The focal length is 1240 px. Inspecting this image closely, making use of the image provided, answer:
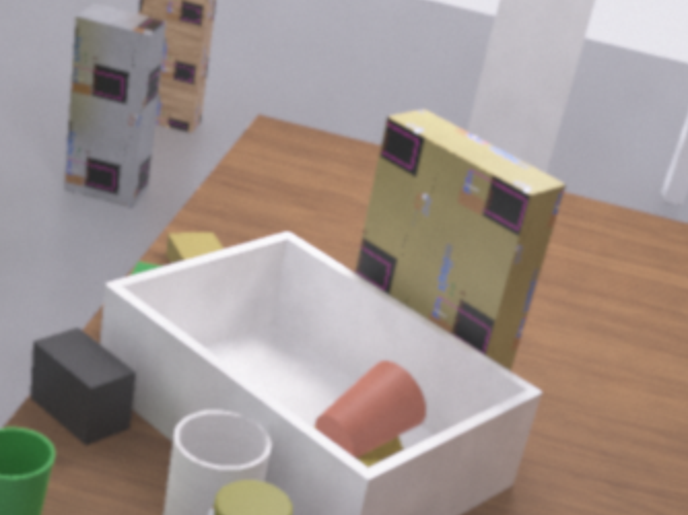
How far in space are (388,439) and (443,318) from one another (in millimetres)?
174

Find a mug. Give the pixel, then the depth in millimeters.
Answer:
[204,481], 1091 millimeters

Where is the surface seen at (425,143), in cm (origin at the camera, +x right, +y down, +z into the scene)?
(8.5, -11.9, 130.9)

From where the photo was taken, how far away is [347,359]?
4.688ft

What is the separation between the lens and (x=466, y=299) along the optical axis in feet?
4.306

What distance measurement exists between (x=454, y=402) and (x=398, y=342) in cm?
9.3

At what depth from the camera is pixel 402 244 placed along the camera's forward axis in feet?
4.472

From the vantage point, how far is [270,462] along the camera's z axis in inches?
45.80

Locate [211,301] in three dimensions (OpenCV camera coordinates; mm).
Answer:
(-149, 50, 1405)

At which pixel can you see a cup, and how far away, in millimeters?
(9, 497), 1046 millimeters

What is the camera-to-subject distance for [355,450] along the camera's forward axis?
1196 mm

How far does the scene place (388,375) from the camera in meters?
1.234

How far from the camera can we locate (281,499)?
1061mm

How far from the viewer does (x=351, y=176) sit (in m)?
1.947

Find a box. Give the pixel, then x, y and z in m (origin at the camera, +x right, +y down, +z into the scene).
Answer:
[458,231], at (0.119, -0.026, 1.301)
